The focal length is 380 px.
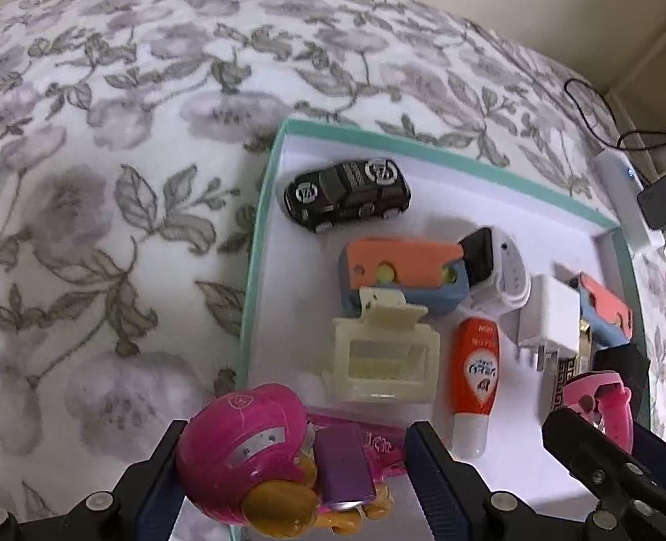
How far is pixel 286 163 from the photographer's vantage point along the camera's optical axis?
23.1 cm

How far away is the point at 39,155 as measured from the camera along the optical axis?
0.663ft

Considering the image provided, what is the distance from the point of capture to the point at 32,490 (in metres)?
0.124

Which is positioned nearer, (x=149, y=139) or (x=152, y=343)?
(x=152, y=343)

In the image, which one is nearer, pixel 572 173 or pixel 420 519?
pixel 420 519

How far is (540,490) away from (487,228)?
0.169 metres

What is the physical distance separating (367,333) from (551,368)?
14.8 cm

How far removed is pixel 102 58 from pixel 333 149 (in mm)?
229

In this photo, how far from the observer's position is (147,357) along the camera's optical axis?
0.171 meters

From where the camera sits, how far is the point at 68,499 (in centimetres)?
12.9

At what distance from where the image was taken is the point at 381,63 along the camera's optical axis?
304 millimetres

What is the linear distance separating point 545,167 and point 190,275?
0.316 m

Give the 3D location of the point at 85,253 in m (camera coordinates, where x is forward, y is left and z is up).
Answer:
(0.183, 0.141, 0.015)

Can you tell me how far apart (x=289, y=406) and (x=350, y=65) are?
0.968 feet

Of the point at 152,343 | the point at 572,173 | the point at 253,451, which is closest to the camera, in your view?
the point at 253,451

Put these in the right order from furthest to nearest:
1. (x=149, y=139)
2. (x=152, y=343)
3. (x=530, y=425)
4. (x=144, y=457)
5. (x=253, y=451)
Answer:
(x=149, y=139) > (x=530, y=425) > (x=152, y=343) > (x=144, y=457) > (x=253, y=451)

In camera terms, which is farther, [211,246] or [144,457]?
[211,246]

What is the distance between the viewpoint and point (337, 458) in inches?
3.62

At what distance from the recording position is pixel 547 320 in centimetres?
19.9

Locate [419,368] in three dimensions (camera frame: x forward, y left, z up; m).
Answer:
(0.167, -0.041, -0.044)

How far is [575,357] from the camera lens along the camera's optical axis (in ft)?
0.668

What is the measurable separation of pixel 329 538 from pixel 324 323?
11.3cm

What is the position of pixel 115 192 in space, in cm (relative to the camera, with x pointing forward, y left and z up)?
(20.3, 13.2, 5.3)
